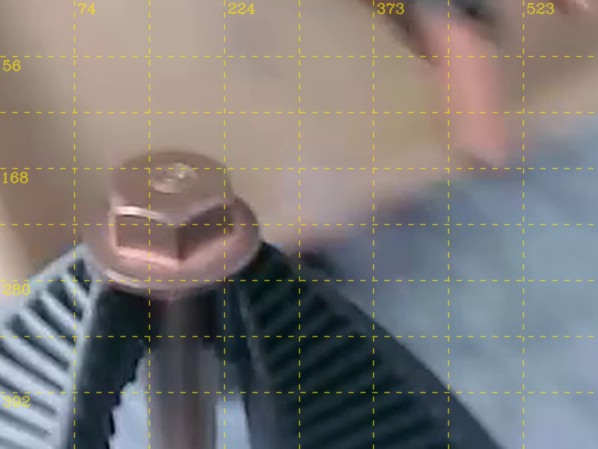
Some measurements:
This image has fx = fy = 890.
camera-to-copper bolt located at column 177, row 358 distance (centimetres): 11
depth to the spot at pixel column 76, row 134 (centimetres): 18
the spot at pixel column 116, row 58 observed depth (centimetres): 18
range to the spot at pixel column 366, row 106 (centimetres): 18
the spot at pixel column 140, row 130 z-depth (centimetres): 18
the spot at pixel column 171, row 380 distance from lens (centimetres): 12
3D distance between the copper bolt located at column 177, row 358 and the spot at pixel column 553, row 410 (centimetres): 10
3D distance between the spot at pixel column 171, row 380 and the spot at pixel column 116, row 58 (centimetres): 8
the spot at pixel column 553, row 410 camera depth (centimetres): 19
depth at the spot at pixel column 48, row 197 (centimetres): 17
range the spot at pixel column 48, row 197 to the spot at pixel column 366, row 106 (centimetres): 7
